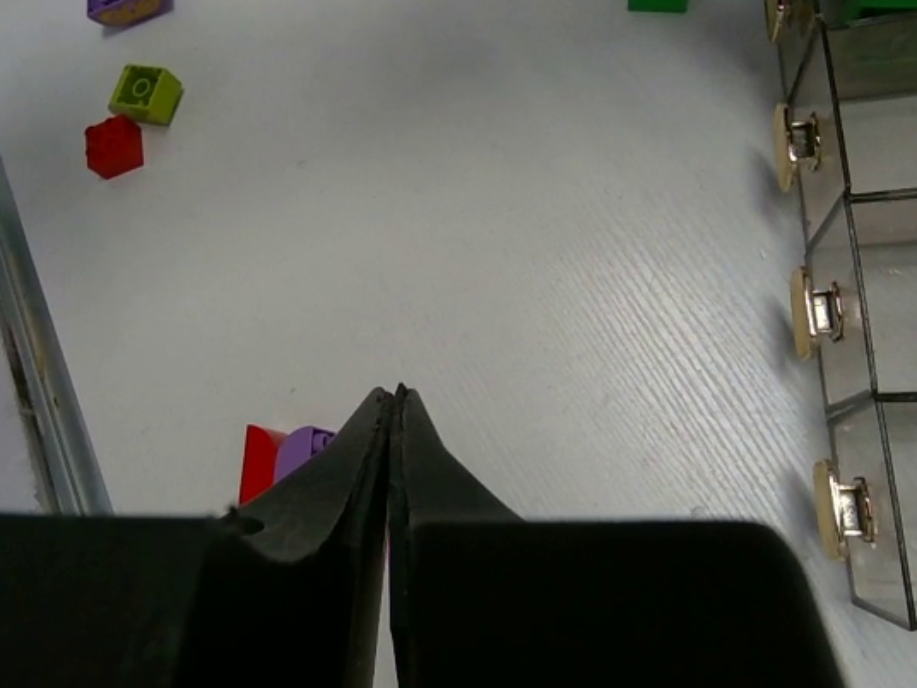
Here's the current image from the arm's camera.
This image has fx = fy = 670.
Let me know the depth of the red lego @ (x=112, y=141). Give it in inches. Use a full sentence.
In this image, the depth of the red lego @ (x=112, y=141) is roughly 17.8 inches.

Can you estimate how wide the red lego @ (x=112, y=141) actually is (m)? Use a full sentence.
A grasp on the red lego @ (x=112, y=141) requires a jaw opening of about 0.038 metres.

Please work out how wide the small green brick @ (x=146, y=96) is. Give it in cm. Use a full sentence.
The real width of the small green brick @ (x=146, y=96) is roughly 4.3 centimetres.

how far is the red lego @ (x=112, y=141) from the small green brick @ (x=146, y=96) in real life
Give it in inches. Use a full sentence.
Taking depth into account, the small green brick @ (x=146, y=96) and the red lego @ (x=112, y=141) are 1.5 inches apart.

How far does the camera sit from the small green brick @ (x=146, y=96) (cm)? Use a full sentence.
In camera coordinates, the small green brick @ (x=146, y=96) has a depth of 45.3 centimetres.

